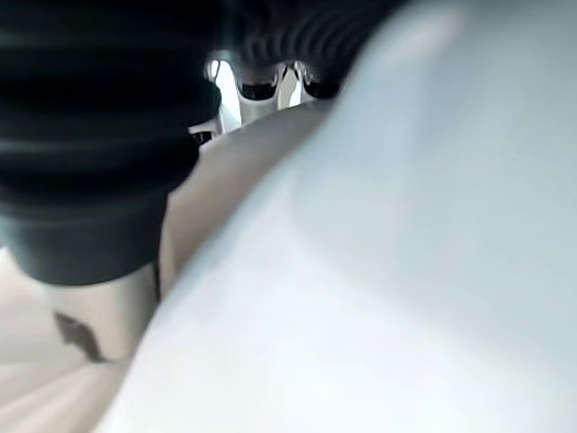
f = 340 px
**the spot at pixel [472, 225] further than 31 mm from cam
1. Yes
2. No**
1.

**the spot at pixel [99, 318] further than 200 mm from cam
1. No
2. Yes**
1.

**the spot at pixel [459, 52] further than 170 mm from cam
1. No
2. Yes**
1.

